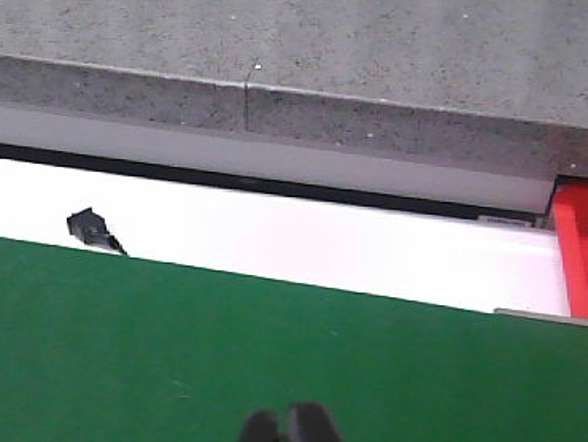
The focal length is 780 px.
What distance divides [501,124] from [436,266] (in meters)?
0.104

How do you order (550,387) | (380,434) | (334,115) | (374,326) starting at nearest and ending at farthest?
(380,434) < (550,387) < (374,326) < (334,115)

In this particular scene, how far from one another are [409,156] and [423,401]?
237mm

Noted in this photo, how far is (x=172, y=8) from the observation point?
645 millimetres

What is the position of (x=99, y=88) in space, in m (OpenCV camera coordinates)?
(-0.140, -0.095, 0.568)

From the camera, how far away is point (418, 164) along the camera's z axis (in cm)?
57.7

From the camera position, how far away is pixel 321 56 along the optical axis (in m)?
0.586

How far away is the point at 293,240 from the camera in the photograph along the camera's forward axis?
561 mm

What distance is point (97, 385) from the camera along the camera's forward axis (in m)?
0.359

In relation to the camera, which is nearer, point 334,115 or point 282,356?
point 282,356

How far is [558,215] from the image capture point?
0.549 metres

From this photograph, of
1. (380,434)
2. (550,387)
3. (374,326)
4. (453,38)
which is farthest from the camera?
(453,38)

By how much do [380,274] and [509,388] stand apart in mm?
177

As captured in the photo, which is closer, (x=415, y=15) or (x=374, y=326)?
(x=374, y=326)

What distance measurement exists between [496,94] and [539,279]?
13.0cm

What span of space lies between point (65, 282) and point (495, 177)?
1.035ft

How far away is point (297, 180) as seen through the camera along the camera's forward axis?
0.605 meters

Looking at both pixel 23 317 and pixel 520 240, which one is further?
pixel 520 240

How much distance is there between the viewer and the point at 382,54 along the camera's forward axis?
59.3 centimetres

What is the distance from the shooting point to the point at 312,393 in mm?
362

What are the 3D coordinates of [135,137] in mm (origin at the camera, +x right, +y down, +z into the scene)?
(-122, -64, 604)

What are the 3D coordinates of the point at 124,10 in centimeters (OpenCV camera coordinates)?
(-13.6, -16.9, 63.8)
